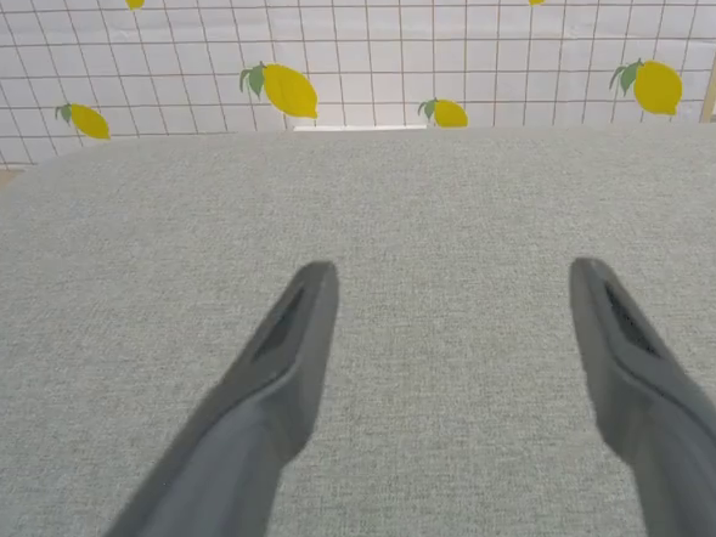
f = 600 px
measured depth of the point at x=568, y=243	12.0 in.
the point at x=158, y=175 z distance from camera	16.8 in.
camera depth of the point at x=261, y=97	38.1 in.
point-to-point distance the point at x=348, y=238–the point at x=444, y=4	25.6 in.
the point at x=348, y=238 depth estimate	13.0 in.
